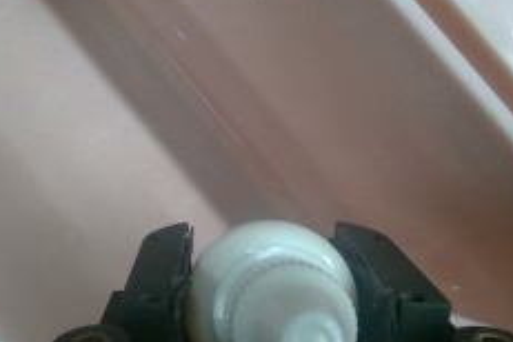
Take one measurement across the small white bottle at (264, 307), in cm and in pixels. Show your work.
True size ≈ 2.8 cm
Opposite edges: (189, 307), (356, 307)
Size in pixels = 356 - 189 = 167 px
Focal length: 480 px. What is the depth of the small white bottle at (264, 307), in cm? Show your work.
Distance = focal length * true size / size in pixels = 480 * 2.8 / 167 = 8.0 cm
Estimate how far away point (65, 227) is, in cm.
19.3
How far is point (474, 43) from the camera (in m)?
0.083
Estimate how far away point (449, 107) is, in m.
0.085
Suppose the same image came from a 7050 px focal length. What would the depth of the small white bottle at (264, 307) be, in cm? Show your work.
Distance = focal length * true size / size in pixels = 7050 * 2.8 / 167 = 118.2 cm
